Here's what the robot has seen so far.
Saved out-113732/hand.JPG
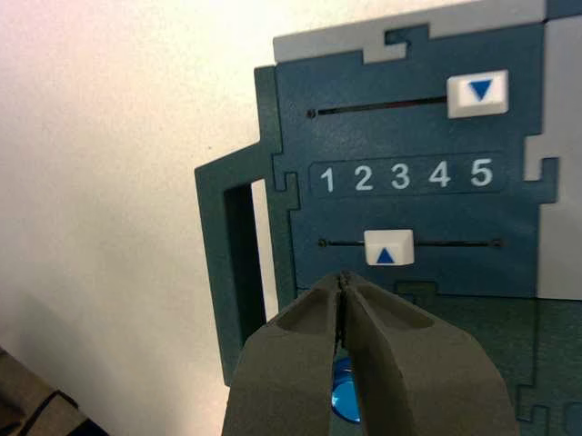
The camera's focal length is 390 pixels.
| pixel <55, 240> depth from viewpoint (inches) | 14.2 |
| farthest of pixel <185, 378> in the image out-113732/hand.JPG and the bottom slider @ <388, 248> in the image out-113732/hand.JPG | pixel <185, 378> in the image out-113732/hand.JPG |
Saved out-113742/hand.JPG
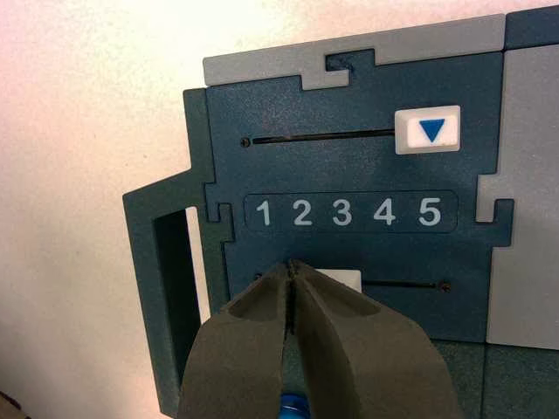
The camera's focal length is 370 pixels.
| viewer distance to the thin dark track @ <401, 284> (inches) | 5.4 |
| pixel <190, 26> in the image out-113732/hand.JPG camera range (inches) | 10.4 |
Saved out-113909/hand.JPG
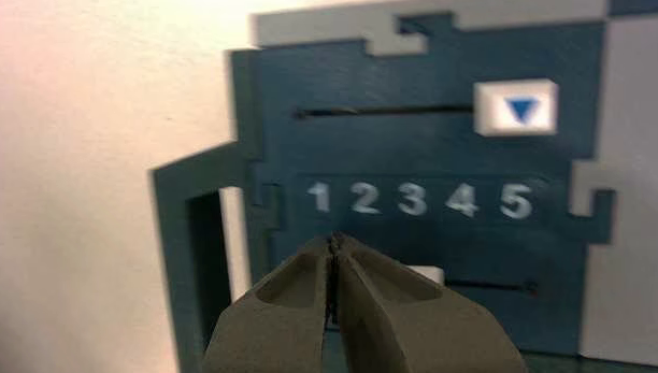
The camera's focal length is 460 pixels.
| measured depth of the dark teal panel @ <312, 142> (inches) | 5.8 |
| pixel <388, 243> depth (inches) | 5.9 |
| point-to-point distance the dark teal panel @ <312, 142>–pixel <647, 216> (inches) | 3.8 |
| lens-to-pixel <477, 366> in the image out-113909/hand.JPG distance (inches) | 2.9 |
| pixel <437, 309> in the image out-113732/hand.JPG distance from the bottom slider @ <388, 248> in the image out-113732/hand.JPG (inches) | 1.3 |
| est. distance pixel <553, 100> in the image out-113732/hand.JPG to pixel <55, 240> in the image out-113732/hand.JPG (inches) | 15.2 |
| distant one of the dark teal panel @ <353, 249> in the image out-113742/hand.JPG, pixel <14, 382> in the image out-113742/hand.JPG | pixel <14, 382> in the image out-113742/hand.JPG |
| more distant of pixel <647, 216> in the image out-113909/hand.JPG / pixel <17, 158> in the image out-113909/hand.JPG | pixel <17, 158> in the image out-113909/hand.JPG |
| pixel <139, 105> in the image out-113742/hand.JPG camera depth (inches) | 9.5 |
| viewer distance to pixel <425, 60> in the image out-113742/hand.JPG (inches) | 4.6 |
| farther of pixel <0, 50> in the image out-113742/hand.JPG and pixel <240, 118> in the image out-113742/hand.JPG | pixel <0, 50> in the image out-113742/hand.JPG |
